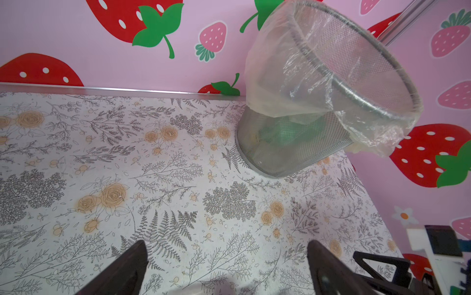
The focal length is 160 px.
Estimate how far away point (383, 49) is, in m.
0.300
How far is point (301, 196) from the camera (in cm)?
45.3
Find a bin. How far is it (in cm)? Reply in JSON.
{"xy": [293, 143], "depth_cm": 32.7}
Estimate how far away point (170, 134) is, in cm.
40.9
